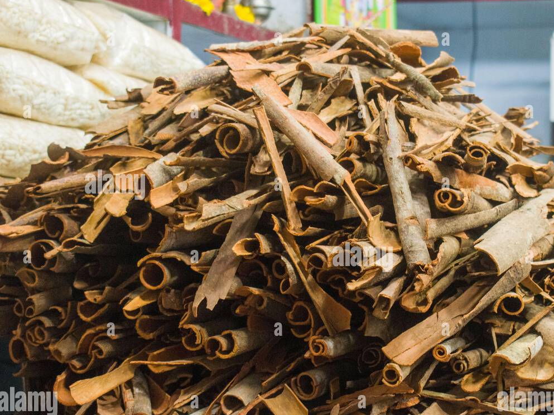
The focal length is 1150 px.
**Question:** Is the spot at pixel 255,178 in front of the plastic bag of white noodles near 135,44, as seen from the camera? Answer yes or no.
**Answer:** yes

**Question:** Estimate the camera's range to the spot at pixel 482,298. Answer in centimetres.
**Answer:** 139 centimeters

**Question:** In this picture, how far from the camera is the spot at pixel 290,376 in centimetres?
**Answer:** 144 centimeters

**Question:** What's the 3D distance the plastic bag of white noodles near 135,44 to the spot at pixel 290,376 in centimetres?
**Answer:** 69 centimeters

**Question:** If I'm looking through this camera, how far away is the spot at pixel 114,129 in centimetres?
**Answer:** 157 centimeters

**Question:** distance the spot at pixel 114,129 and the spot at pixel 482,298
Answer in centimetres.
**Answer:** 56 centimeters

